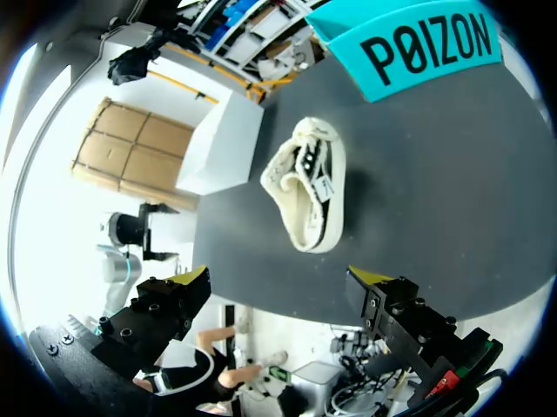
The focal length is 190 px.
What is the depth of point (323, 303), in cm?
26.9
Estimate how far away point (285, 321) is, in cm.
115.8
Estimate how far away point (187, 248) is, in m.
1.239
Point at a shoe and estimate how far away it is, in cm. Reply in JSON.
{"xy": [308, 187], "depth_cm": 24.7}
